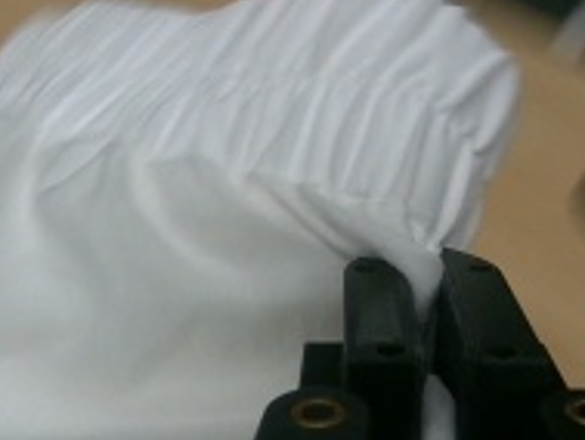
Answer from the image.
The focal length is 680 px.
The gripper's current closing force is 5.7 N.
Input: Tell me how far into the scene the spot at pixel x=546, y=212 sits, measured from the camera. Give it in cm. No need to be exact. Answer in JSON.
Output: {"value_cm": 25}
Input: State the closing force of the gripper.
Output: The gripper's closing force is 5.7 N.
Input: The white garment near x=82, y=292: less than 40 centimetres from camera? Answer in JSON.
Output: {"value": true}
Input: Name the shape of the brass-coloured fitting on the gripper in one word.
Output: Round
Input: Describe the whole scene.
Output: A black two-fingered gripper is holding a fold of white fabric that has a gathered, elastic-looking band. The fabric fills much of the view, with a plain tan surface behind it. The image is somewhat blurry.
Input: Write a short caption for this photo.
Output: A black gripper pinches a piece of white gathered fabric above a tan surface.
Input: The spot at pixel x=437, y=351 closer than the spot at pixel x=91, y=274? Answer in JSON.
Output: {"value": true}
